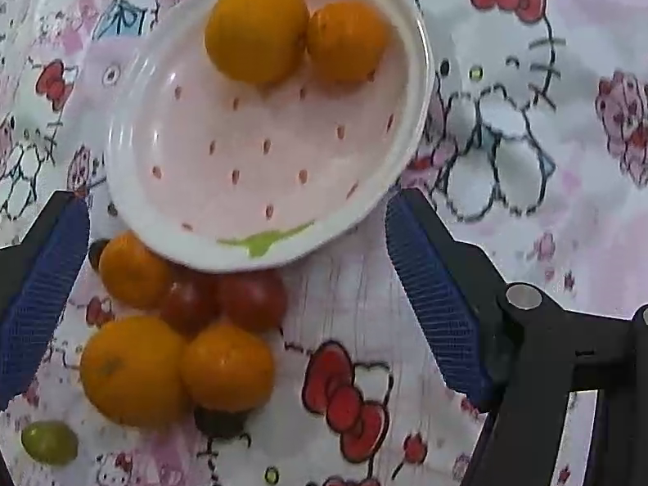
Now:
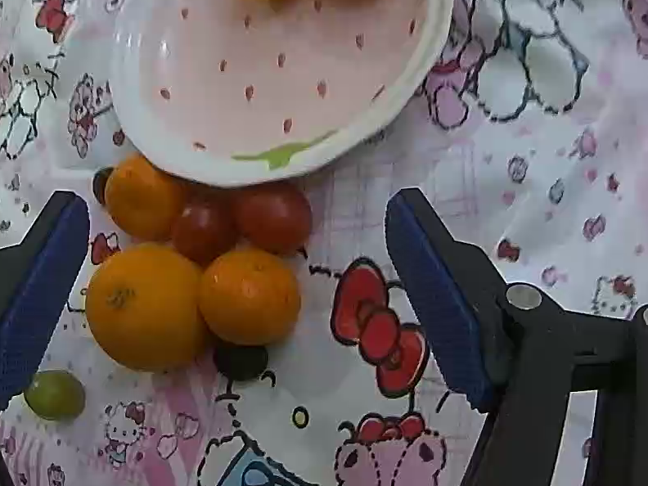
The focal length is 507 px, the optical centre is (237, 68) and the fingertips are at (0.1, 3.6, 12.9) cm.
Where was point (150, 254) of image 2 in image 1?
[139, 321]
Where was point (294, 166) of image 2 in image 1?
[272, 256]
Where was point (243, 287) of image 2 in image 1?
[223, 358]
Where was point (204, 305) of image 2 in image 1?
[187, 372]
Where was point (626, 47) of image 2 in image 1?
[594, 149]
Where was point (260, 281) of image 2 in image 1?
[239, 353]
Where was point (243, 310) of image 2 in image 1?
[223, 377]
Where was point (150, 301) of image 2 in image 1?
[139, 362]
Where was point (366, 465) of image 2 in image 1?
out of view
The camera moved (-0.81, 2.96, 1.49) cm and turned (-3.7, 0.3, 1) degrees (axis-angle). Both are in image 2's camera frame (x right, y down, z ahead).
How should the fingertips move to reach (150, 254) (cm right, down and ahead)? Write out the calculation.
In image 1: (139, 321)
Lens distortion: too large to triangulate
Depth ≈ 21.8 cm
Right of the camera ≈ -4.0 cm
Down from the camera ≈ 8.5 cm
From the fingertips = (right, down, depth) - fingertips = (-4.0, 8.5, 21.8) - (0.1, 3.6, 12.9) = (-4.1, 4.9, 8.9) cm
Between the fingers? no
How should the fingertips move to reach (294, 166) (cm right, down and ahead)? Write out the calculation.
In image 1: (272, 256)
Lens distortion: too large to triangulate
Depth ≈ 20.5 cm
Right of the camera = (x - centre x) · depth / focal length = (294 - 237) · 20.5 / 507 = 2.3 cm
Down from the camera = (y - centre y) · depth / focal length = (166 - 68) · 20.5 / 507 = 4.0 cm
From the fingertips = (right, down, depth) - fingertips = (2.3, 4.0, 20.5) - (0.1, 3.6, 12.9) = (2.2, 0.4, 7.6) cm
Between the fingers? no
